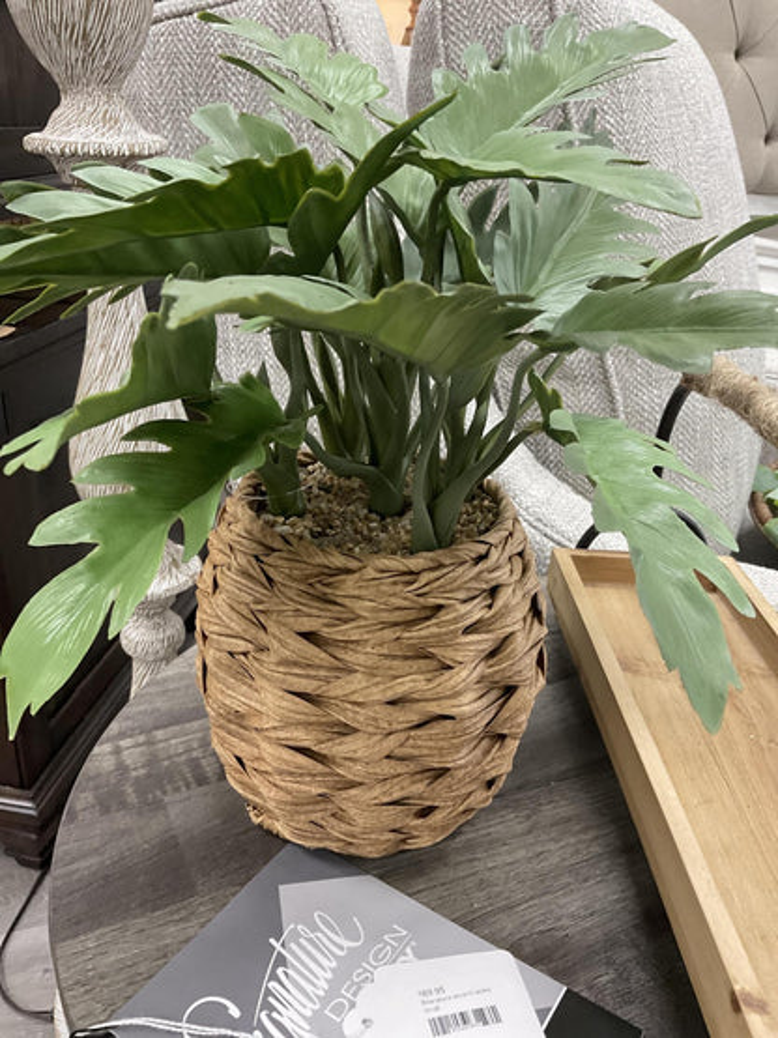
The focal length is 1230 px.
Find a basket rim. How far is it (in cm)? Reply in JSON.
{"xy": [382, 560], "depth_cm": 62.3}
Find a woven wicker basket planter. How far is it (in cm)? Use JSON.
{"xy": [367, 679], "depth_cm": 62.6}
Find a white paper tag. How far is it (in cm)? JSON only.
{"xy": [446, 1001], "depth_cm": 63.3}
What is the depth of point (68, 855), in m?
0.720
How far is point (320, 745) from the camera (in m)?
0.645
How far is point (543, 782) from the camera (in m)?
0.781
